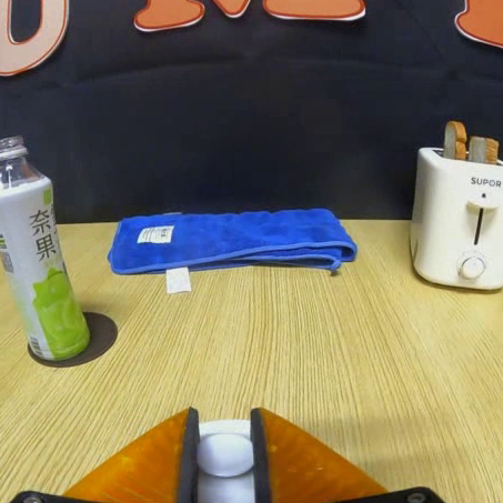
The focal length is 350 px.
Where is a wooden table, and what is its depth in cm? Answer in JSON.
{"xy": [450, 383], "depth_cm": 22.6}
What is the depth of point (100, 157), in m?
0.62
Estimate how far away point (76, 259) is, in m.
0.55
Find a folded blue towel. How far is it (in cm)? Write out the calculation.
Location: (233, 241)
Endpoints: (108, 258), (352, 239)
Size in pixels = sqrt((352 - 108)**2 + (258 - 239)**2) = 245 px
Real size ~ 35.7 cm
Depth = focal length * real size / size in pixels = 350 * 35.7 / 245 = 51.0 cm
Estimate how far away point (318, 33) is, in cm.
44.3
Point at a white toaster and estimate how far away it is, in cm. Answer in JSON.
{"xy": [470, 217], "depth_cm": 32.6}
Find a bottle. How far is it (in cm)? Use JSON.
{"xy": [33, 255], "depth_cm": 25.3}
